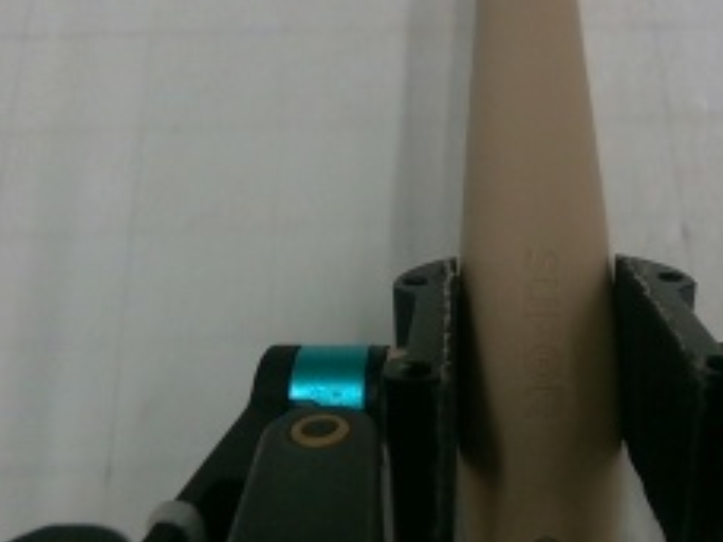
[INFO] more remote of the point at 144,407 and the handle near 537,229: The point at 144,407.
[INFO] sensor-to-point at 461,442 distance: 8.7 cm.
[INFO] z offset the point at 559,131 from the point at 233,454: 2.8 cm.
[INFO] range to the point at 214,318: 11.9 cm.
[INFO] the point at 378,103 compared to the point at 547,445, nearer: The point at 547,445.
